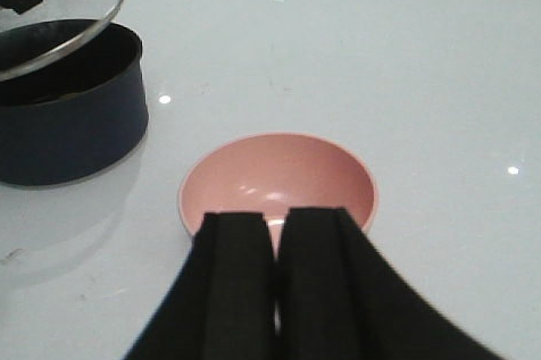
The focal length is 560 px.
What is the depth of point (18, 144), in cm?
44.8
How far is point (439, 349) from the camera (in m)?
0.069
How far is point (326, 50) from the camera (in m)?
0.685
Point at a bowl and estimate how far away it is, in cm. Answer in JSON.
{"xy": [269, 174], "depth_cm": 43.8}
